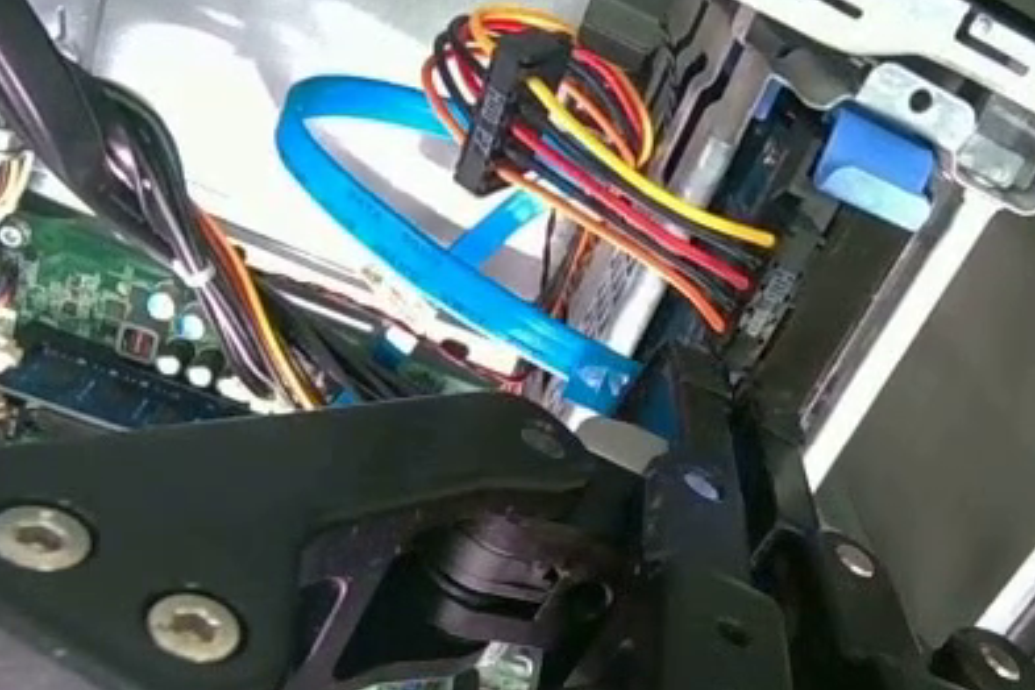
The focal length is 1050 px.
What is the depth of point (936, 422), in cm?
26.7
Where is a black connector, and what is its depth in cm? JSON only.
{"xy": [533, 53], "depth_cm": 14.9}
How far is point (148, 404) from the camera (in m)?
0.30
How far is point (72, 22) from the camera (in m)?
0.22
